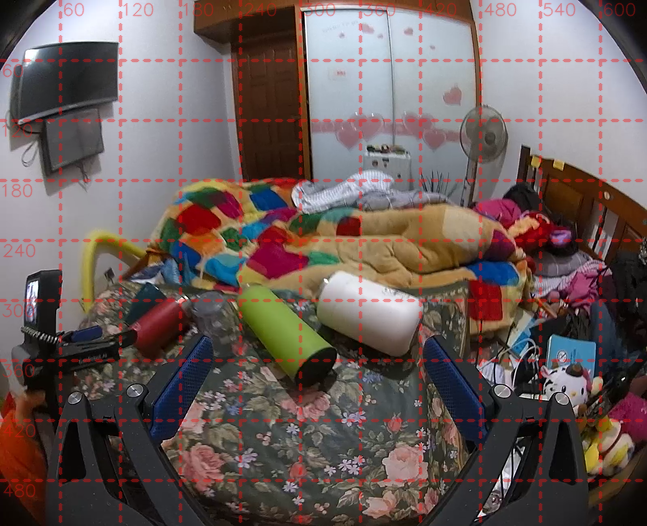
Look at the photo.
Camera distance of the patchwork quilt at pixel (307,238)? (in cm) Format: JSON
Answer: {"estimate_cm": 79.3}
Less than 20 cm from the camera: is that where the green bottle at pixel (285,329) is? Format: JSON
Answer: {"estimate": false}
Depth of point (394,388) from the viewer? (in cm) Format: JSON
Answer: {"estimate_cm": 28.2}
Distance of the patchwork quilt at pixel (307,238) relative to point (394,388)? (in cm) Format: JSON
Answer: {"estimate_cm": 58.1}
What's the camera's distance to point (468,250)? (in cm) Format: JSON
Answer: {"estimate_cm": 59.5}
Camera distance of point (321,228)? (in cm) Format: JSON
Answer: {"estimate_cm": 82.5}
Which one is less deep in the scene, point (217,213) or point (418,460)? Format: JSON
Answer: {"estimate": "point (418,460)"}
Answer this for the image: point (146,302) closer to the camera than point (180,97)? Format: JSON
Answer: {"estimate": true}
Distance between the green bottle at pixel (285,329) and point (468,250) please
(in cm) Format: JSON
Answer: {"estimate_cm": 55.5}
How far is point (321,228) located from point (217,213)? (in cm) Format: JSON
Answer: {"estimate_cm": 38.9}
